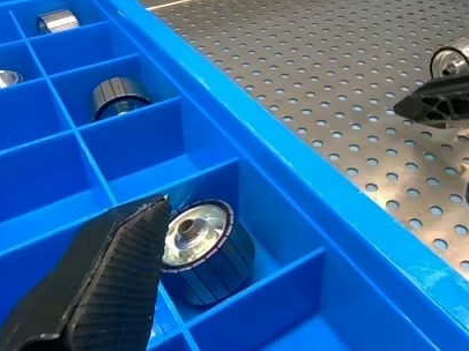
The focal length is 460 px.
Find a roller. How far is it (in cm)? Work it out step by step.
Pixel: (203, 248)
Edges: (202, 305), (216, 201)
Size in the image = √((216 − 202)² + (305 − 201)²) = 105 px
True size ≈ 3.8 cm
Depth = focal length × true size / size in the image = 460 × 3.8 / 105 = 16.6 cm
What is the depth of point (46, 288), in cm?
6.8
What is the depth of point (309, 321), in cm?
16.6
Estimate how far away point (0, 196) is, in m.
0.20
